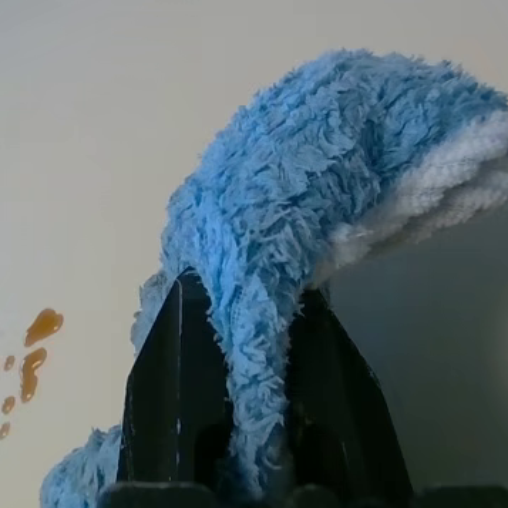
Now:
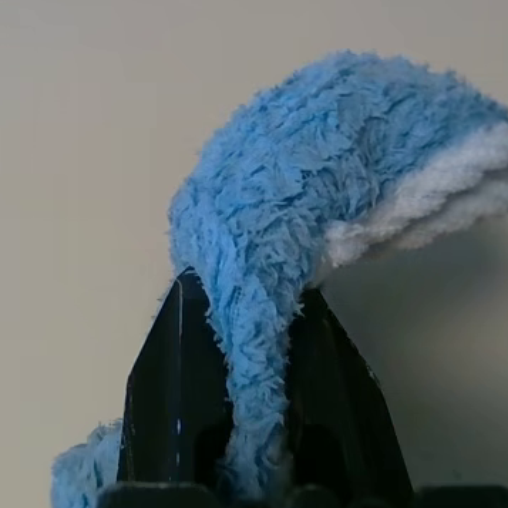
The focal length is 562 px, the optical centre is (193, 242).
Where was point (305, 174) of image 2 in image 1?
moved
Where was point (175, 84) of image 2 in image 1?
[314, 22]
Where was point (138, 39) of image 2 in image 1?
[266, 4]
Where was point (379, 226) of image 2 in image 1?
moved
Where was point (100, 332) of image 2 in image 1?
hidden
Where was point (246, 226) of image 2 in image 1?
moved
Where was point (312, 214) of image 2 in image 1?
moved
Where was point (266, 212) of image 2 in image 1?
moved
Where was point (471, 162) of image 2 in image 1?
moved
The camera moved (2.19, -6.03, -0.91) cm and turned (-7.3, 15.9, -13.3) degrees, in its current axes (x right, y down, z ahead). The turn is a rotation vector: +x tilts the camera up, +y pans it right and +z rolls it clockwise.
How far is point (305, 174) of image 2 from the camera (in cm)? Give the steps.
Same point in image 1: it moved, so can't triangulate
Depth ≈ 10.4 cm
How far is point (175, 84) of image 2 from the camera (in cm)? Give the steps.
Same point in image 1: (314, 22)
Lens distortion: small
Corrected for the turn = (314, 22) rotated by (7.3, -15.9, 13.3) degrees = (216, -39)
Disparity in y = -39 − 84 = -123 px
Pixels from centre = -39 − 242 = -281 px
Depth = (focal length × move down − pixels from centre × move ahead) ÷ disparity = (562 × (-6.03) − (-281) × (-0.91)) ÷ (-123) = (-3388.86 − 255.71) ÷ (-123) = -3644.57 ÷ (-123) = 29.6 cm
